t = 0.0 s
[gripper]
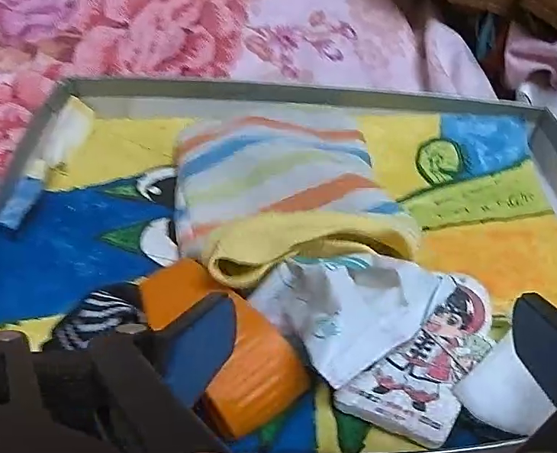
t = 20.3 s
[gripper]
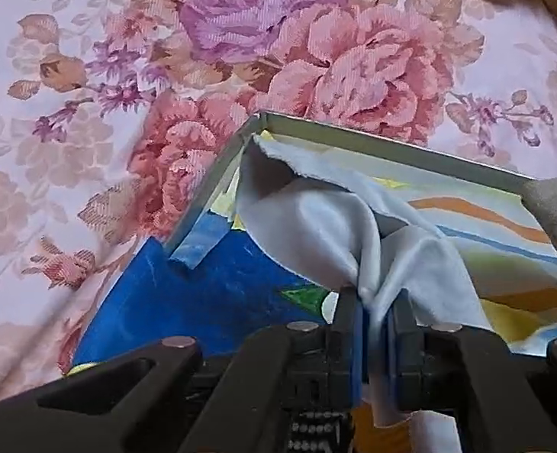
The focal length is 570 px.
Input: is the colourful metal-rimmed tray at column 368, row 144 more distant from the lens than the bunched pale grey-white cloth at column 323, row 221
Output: yes
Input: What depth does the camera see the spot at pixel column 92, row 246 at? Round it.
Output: 28 centimeters
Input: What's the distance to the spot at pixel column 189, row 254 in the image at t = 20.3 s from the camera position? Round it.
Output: 28 centimeters
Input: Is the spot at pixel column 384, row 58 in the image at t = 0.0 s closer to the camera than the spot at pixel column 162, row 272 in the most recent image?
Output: no
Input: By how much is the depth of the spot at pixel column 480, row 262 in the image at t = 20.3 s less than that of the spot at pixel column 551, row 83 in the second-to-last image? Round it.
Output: 13 centimeters
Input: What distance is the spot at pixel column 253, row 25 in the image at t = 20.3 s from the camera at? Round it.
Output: 40 centimeters
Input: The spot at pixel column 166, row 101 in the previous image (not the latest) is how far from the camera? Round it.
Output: 38 centimeters
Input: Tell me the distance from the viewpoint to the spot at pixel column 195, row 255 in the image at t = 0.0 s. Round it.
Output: 27 centimeters
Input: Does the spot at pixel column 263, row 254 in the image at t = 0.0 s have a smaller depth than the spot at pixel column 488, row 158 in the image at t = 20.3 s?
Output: yes
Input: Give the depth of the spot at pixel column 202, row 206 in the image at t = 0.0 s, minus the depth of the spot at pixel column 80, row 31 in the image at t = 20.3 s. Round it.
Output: -5 centimeters
